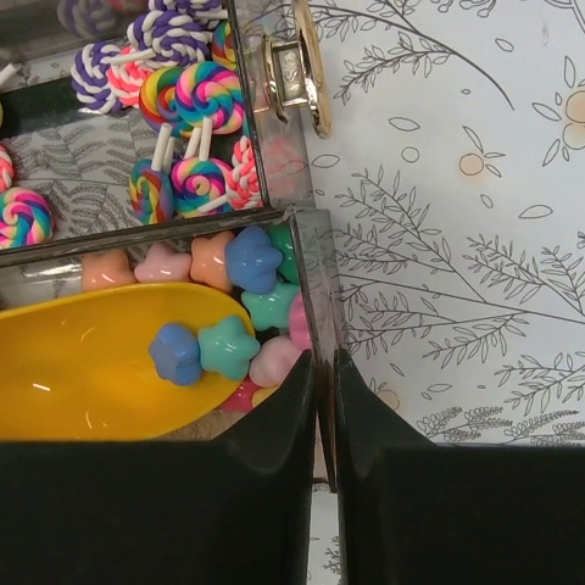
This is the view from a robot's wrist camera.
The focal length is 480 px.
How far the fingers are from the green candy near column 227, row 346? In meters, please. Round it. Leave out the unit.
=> 0.04
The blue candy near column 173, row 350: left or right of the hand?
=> left
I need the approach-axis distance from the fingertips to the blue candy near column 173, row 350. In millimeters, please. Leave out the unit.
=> 10
